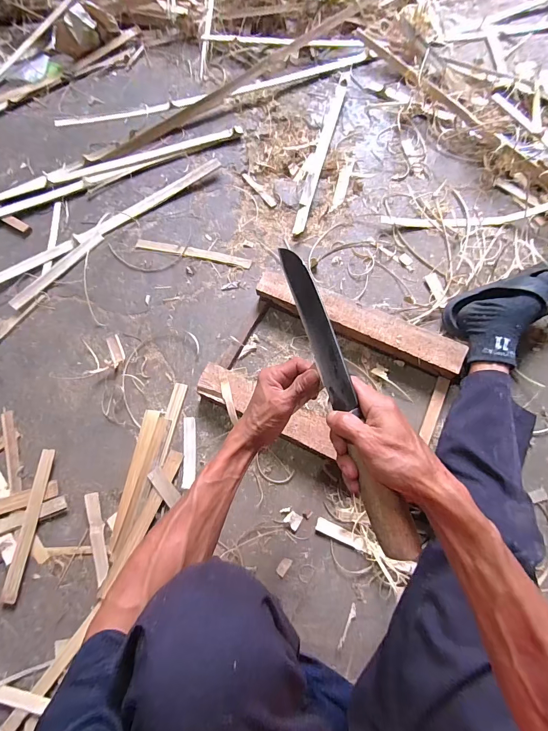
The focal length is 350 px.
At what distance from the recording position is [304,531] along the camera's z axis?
1.829 feet

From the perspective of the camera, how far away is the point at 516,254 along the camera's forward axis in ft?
2.214

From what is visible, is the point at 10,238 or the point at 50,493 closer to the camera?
the point at 50,493

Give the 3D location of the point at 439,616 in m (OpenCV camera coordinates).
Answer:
(0.188, 0.286, 0.396)

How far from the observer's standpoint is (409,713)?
1.173ft

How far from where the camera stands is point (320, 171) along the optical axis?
0.782 meters

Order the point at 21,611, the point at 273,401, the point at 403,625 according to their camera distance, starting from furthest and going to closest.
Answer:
the point at 21,611, the point at 403,625, the point at 273,401

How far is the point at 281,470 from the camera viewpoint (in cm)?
58.8

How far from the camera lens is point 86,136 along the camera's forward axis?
0.875 meters

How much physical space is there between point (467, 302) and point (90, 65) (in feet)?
3.682

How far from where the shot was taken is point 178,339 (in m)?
0.673

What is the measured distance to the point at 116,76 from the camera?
928mm

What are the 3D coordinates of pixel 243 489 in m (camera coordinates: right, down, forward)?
(-0.051, 0.207, 0.579)

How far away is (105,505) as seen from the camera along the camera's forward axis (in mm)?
578

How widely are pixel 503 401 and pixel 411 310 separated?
232 mm

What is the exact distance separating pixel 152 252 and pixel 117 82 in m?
0.561

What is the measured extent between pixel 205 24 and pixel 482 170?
2.649 ft

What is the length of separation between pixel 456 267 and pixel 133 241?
0.675 meters

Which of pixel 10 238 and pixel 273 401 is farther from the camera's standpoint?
pixel 10 238

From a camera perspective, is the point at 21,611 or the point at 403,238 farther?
the point at 403,238

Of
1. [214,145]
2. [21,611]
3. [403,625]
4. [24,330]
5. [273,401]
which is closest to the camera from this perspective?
[273,401]

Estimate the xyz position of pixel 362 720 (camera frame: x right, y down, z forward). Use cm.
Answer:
(9.7, 38.8, 38.0)

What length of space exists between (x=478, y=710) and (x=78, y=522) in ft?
1.881
